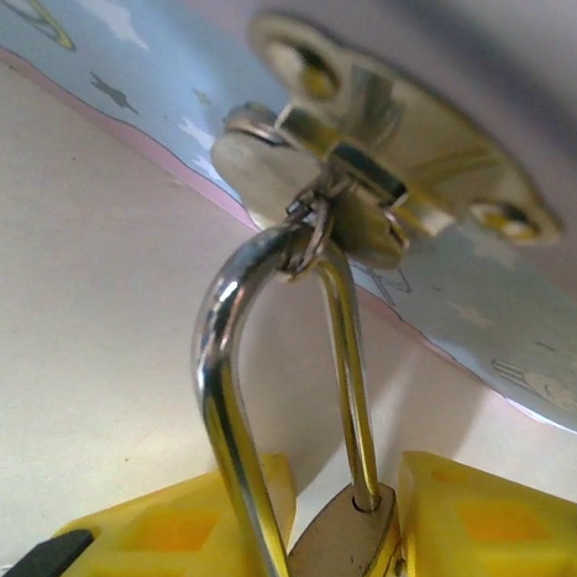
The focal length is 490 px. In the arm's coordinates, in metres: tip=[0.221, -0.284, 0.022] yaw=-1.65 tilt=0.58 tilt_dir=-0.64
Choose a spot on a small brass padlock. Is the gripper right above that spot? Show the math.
Small brass padlock: pixel (344, 554)
Spot straight below the gripper: (338, 474)
Gap right in the picture ≈ -0.003 m
Gap up in the picture ≈ -0.009 m
Picture right, in the arm's axes = (cos(yaw), sin(yaw)) = (cos(-1.65), sin(-1.65)) = (-0.079, -0.997)
Picture up, in the arm's axes = (-sin(yaw), cos(yaw)) = (0.997, -0.079)
Move = gap right * picture right + gap up * picture up = -0.003 * (-0.079, -0.997) + (-0.009) * (0.997, -0.079) = (-0.009, 0.004) m
Goal = tip + move = (0.221, -0.284) + (-0.009, 0.004) = (0.212, -0.280) m
Distance to move = sqrt((-0.009)^2 + 0.004^2) = 0.010 m
Lined up (within 0.02 m)? 0.010 < 0.02, so yes
